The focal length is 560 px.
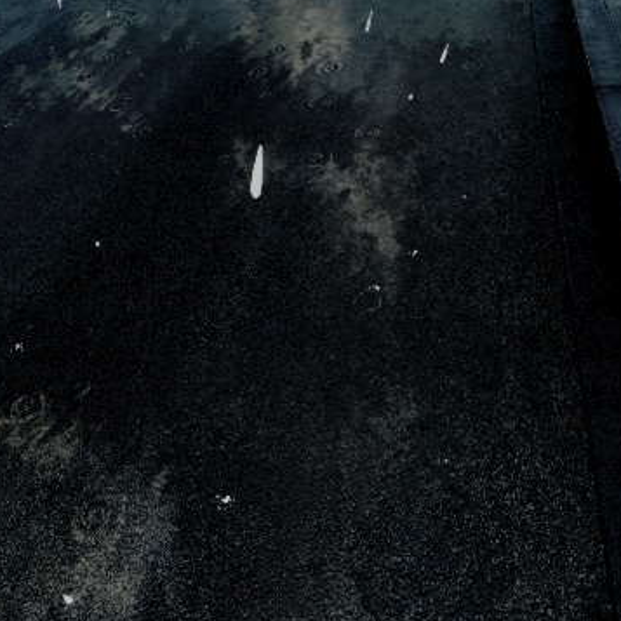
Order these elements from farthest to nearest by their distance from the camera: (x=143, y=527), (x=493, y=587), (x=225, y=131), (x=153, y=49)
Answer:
(x=153, y=49), (x=225, y=131), (x=143, y=527), (x=493, y=587)

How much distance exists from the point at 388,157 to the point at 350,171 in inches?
15.0

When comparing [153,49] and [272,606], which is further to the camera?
[153,49]

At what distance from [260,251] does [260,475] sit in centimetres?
182

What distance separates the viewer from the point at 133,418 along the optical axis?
369 centimetres

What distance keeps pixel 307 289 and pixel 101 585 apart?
209 centimetres

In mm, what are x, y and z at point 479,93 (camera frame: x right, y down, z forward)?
(1720, -2215, 5318)

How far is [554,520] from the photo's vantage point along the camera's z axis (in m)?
2.80

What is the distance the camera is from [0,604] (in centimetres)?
314

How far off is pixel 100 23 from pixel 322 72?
4.69m

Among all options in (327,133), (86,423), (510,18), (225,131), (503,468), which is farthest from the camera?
(510,18)

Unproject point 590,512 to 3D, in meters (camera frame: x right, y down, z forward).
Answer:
(1.37, 0.96, 2.79)

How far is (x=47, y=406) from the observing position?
389cm

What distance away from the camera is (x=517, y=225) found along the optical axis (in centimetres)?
407

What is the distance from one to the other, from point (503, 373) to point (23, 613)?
111 inches

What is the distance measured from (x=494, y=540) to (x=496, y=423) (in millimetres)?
608

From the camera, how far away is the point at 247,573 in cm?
297

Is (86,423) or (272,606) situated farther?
(86,423)

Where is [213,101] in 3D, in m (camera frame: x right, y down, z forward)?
(-1.12, -2.43, 6.23)

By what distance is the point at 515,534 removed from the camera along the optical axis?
2805 millimetres

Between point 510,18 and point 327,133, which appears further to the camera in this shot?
point 510,18

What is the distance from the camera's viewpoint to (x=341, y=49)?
256 inches

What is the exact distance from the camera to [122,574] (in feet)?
10.2
